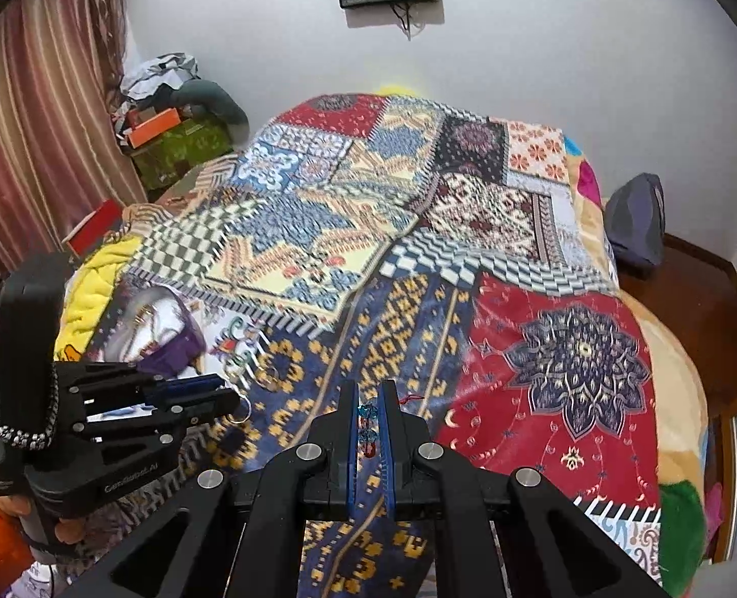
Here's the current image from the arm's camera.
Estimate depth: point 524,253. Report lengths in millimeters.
approx. 372 millimeters
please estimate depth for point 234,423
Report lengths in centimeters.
approx. 19.9 centimeters
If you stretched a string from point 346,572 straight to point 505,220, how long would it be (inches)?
approx. 18.8 inches
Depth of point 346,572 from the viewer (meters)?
approx. 0.116 meters
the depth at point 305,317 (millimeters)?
approx. 237 millimeters
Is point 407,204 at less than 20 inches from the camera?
yes
